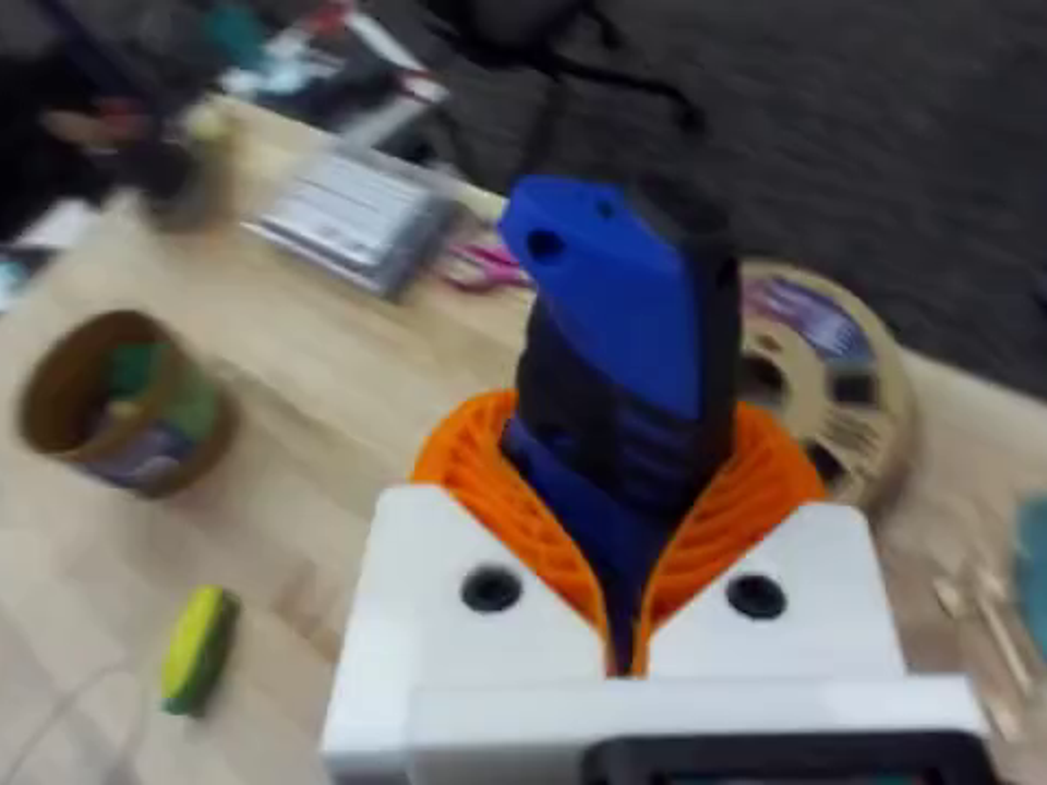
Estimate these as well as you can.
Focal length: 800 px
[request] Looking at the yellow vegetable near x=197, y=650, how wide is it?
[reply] 43 mm
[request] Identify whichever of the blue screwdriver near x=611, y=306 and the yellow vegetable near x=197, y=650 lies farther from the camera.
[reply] the yellow vegetable
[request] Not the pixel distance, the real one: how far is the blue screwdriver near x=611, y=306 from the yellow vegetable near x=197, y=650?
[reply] 551 mm
